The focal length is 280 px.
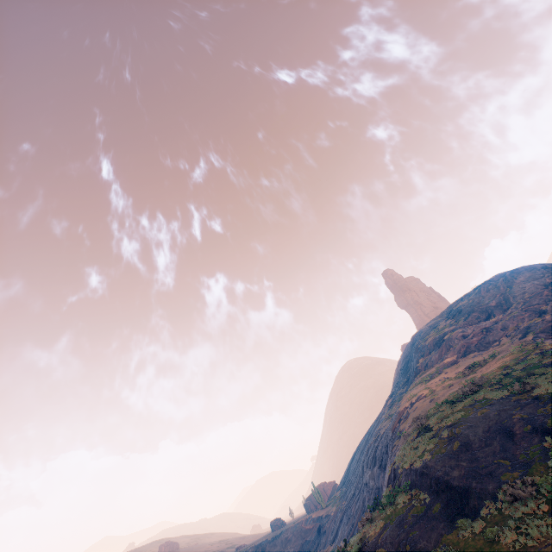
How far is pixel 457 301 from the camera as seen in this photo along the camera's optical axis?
61.3 m

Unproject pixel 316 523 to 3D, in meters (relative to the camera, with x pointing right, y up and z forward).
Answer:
(6.57, -40.63, 45.22)

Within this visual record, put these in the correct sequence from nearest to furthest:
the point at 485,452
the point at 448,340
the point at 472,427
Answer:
the point at 485,452
the point at 472,427
the point at 448,340

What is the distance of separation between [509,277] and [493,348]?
22.9 meters

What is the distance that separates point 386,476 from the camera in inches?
825

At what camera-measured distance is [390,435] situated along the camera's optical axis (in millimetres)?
28453

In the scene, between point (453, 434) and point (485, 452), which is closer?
point (485, 452)

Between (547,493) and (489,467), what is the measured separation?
2.73 metres

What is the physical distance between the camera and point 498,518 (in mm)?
10414

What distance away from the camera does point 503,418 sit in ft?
48.7

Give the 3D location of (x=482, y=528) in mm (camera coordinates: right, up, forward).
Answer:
(7853, -9591, 10492)

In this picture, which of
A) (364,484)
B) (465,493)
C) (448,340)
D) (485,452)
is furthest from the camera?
(448,340)

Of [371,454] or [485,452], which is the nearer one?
[485,452]

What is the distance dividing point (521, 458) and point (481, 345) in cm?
2835

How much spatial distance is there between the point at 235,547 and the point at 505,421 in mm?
80105

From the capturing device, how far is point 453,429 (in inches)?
621

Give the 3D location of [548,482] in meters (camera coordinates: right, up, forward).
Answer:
(10.29, -7.79, 10.41)

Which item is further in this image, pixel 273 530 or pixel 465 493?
pixel 273 530

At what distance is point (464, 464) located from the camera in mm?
13406

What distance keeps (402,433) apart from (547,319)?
78.4 ft

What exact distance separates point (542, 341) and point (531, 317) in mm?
12359

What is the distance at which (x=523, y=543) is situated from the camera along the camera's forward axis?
8.84 metres

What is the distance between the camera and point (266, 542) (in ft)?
162
